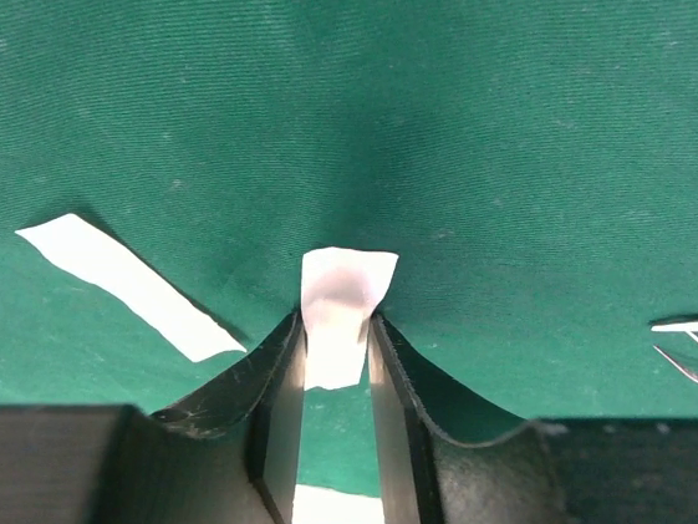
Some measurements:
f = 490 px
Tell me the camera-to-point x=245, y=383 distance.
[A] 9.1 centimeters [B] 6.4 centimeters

A

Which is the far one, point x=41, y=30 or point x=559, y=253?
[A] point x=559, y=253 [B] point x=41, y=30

A

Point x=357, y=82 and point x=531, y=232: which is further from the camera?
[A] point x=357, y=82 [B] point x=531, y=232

B

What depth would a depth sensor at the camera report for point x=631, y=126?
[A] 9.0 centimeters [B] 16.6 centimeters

A

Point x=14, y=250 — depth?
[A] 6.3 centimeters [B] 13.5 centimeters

B

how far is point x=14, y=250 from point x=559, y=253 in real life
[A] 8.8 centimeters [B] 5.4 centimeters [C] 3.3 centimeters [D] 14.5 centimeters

D

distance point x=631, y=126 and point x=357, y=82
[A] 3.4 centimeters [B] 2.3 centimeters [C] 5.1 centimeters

C

